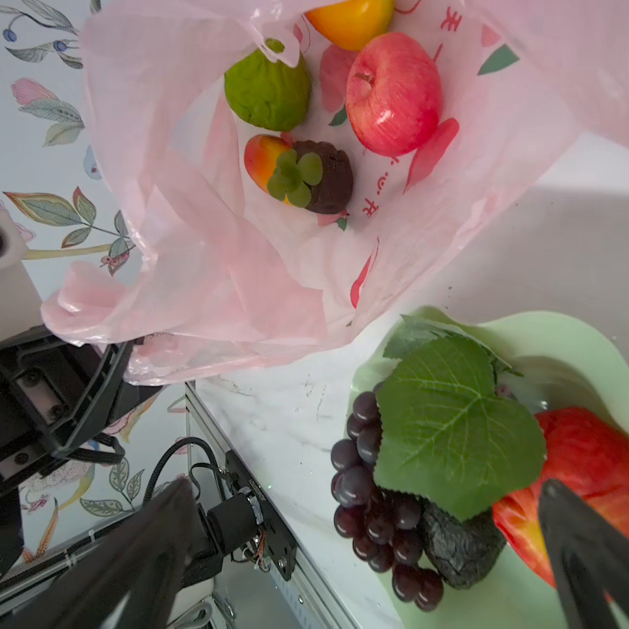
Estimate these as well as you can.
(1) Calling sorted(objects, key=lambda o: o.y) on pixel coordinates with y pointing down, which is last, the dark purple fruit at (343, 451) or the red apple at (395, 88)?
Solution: the dark purple fruit
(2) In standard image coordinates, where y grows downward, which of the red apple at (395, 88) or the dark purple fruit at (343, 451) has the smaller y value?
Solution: the red apple
